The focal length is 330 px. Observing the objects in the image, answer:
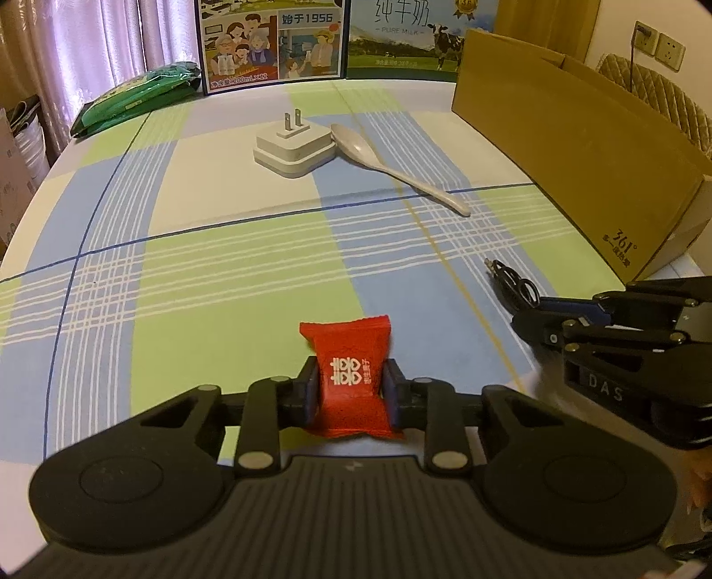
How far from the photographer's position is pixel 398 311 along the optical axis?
0.668ft

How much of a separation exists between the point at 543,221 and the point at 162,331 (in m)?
0.33

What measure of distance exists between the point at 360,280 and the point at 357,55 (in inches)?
16.70

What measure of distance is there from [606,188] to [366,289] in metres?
0.23

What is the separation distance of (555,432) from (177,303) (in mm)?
212

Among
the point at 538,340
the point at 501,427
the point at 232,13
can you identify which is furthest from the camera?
the point at 232,13

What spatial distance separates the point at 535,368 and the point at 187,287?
231 mm

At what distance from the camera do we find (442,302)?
0.21m

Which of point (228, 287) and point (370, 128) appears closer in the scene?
point (228, 287)

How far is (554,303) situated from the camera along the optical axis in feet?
0.58

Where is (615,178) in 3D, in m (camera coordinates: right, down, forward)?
(0.227, -0.092, 0.210)

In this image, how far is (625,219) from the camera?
21.1cm

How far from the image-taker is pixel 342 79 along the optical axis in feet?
1.54

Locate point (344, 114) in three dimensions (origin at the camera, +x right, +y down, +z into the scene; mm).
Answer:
(-11, -212, 376)

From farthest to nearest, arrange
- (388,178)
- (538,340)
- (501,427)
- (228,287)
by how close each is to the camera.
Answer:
1. (388,178)
2. (228,287)
3. (538,340)
4. (501,427)

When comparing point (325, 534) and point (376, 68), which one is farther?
point (376, 68)

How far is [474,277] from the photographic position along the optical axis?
22.5 cm

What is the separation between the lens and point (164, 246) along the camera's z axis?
0.737ft

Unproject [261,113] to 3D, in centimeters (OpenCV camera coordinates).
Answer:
(-11.6, -21.6, 37.1)

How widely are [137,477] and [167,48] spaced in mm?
1491

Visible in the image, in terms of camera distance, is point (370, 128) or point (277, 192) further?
point (370, 128)

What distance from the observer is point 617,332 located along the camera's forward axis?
0.11 metres

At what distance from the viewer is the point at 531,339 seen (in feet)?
0.59
